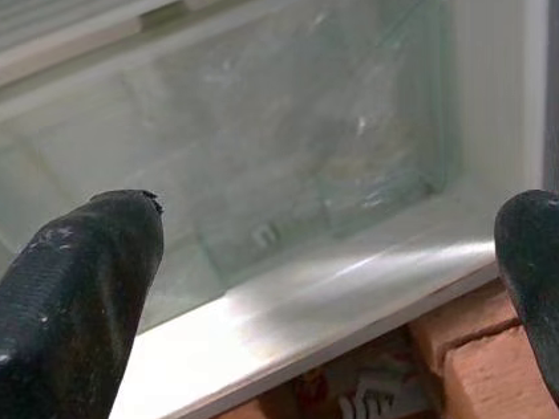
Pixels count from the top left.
Would you say point (493, 138) sits under 200 millimetres away from the camera? Yes or no? No.
I'd like the distance from the camera to point (33, 299). The image puts point (33, 299) at a depth of 63 millimetres.
What is the true 3D distance from point (33, 299) to point (251, 333)? Measured in 3D, the distance from point (33, 299) to point (251, 333) is 374 millimetres.
Depth to point (529, 171), please. The depth at point (529, 171) is 384 millimetres.
Compute the norm of the vector from point (90, 27) to point (529, 171). Going straight from point (90, 27) to point (529, 171) covers 310 millimetres.
